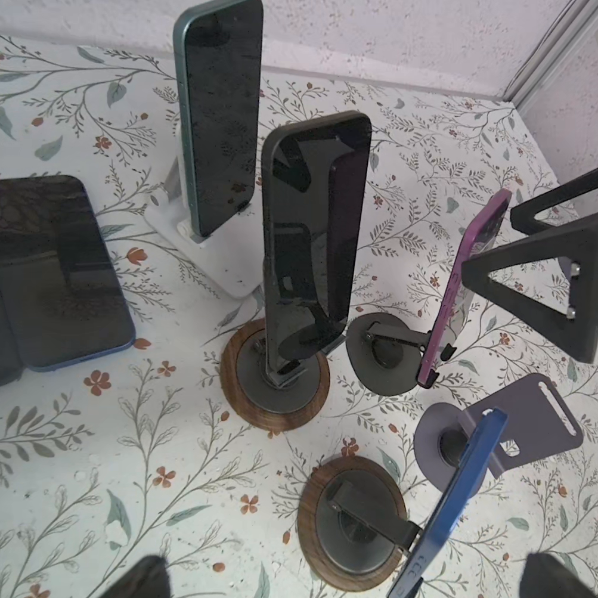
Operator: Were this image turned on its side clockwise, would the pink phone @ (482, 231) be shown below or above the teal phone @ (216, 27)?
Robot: below
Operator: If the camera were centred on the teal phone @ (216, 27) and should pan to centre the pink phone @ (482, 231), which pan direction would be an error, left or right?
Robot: left
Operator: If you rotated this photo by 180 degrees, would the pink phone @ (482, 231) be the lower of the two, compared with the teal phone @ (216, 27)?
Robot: no
